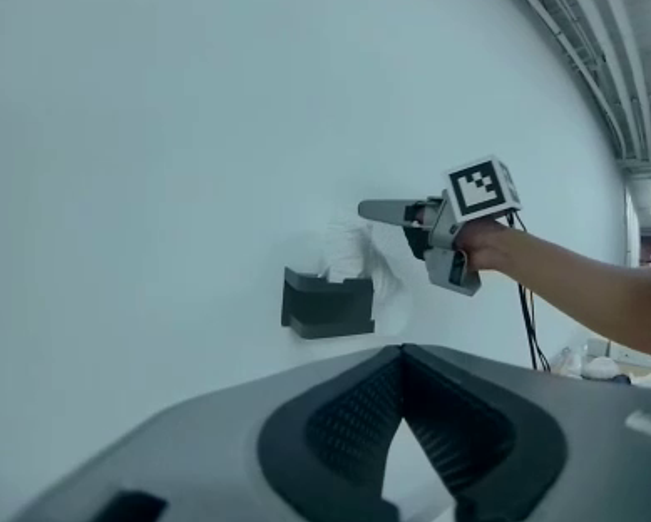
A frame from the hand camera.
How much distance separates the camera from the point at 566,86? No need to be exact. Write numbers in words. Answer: nine hundred one millimetres
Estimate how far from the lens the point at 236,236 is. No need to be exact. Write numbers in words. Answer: three hundred seventy-six millimetres
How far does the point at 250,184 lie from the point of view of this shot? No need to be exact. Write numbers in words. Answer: three hundred seventy-five millimetres
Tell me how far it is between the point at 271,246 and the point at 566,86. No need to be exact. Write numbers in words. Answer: one thousand nine hundred eighty-two millimetres
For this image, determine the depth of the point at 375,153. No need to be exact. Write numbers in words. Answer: four hundred forty-six millimetres
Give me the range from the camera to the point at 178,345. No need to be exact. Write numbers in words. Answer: three hundred fifty-seven millimetres
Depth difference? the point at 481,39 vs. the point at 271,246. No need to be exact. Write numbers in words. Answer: one hundred fifty-five millimetres
